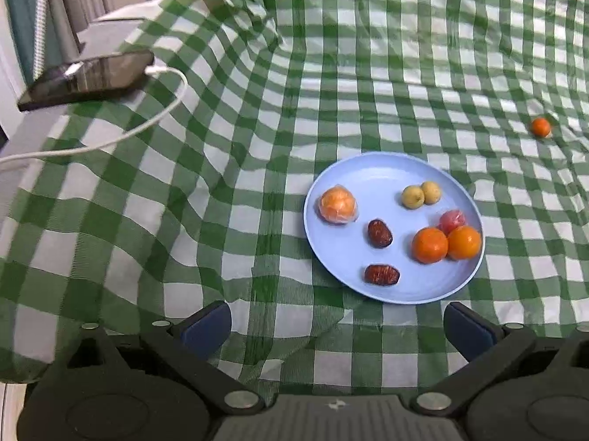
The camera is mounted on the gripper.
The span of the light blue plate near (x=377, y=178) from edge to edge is 19.5 centimeters.
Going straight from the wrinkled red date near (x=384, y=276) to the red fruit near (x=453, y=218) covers 10.6 centimeters.
